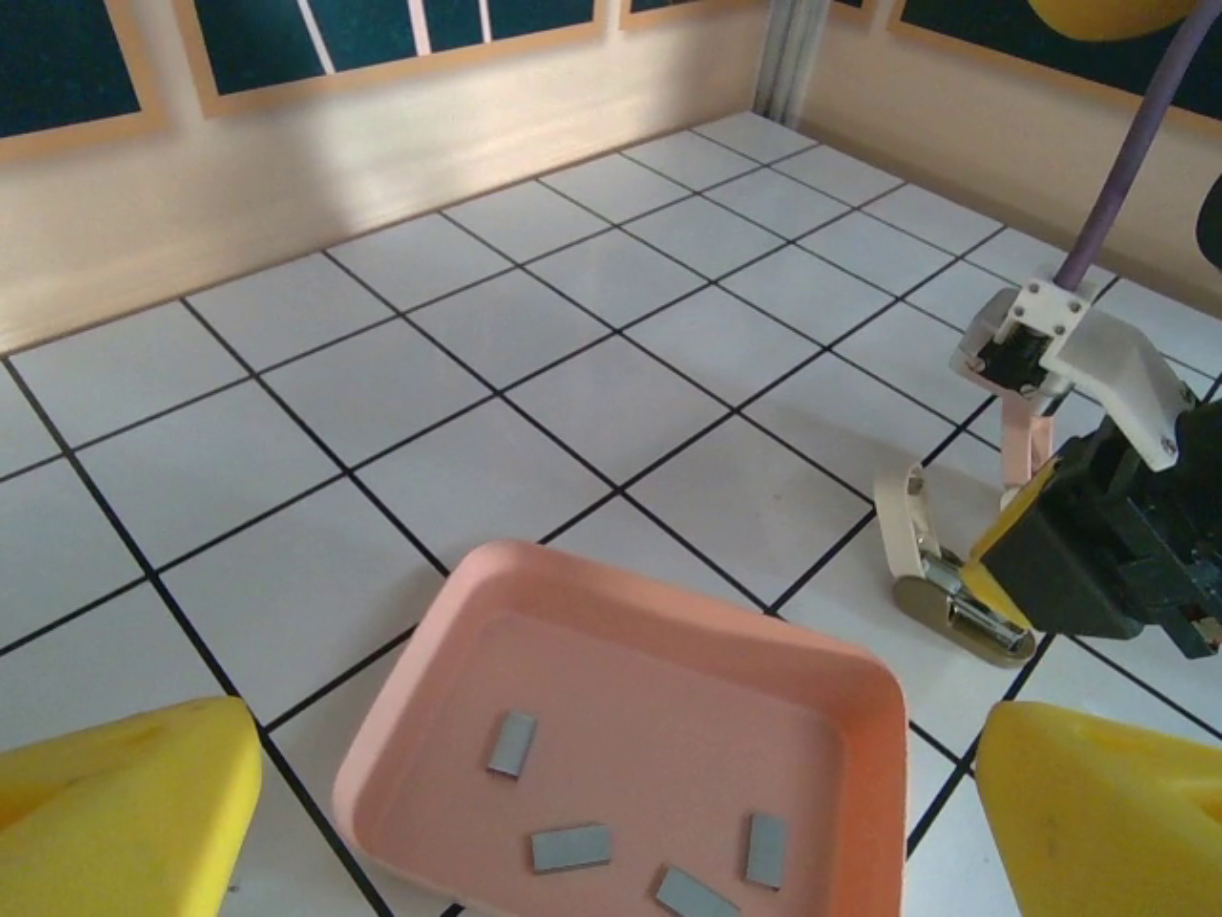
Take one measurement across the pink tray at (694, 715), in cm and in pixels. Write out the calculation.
Physical size ≈ 18.4 cm
Edges: (382, 688), (904, 848)
Size in pixels = √((904 − 382)² + (848 − 688)²) = 546 px
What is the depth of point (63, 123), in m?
0.393
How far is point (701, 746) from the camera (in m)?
0.304
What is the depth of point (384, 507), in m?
0.380
